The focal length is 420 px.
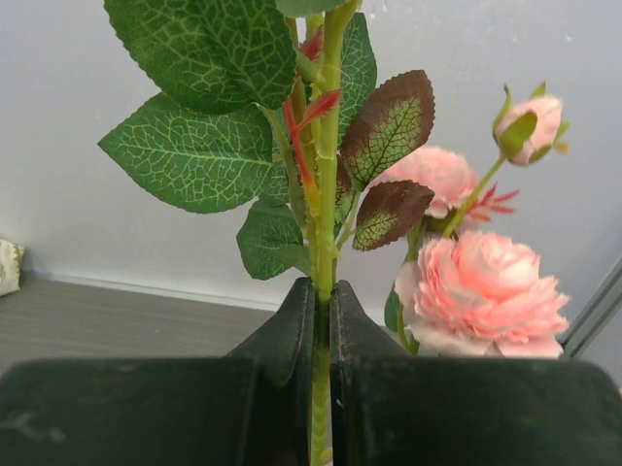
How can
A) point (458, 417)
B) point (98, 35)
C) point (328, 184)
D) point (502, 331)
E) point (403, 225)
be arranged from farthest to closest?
point (98, 35), point (502, 331), point (403, 225), point (328, 184), point (458, 417)

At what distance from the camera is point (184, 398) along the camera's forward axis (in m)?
0.032

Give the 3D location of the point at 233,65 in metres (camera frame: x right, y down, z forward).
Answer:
(-0.016, -0.035, 0.088)

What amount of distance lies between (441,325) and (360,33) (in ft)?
0.401

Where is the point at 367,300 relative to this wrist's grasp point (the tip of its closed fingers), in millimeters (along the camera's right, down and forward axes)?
(92, 93, 551)

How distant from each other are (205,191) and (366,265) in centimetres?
56.5

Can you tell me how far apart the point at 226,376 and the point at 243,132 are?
0.080m

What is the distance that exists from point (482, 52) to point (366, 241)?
42.0 cm

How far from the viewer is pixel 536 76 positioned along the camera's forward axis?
46.8 cm

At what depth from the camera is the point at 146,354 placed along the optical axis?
0.609m

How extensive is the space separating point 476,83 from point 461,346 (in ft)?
1.314

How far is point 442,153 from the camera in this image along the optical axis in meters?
0.221

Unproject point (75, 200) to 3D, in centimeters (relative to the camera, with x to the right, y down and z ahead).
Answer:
(-34.3, -4.7, 62.7)

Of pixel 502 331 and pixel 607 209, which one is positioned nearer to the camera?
pixel 502 331

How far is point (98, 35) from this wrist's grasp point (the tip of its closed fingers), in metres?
0.484

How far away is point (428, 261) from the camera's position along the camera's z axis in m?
0.195

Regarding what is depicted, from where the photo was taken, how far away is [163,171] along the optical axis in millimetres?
103

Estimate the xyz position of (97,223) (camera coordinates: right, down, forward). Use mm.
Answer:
(-322, -14, 649)

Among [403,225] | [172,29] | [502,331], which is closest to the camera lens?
[172,29]

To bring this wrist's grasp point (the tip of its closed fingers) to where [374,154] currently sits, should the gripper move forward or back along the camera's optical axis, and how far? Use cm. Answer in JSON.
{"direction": "back", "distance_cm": 2.8}

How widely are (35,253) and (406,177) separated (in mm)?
693

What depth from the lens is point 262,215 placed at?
15.6cm

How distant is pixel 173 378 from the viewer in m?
0.033

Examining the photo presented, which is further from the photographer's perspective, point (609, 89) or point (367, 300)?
point (367, 300)

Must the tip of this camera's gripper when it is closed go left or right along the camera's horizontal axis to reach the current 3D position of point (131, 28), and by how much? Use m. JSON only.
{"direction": "left", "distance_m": 0.039}

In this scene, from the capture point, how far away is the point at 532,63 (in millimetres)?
461

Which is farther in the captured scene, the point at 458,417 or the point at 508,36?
the point at 508,36
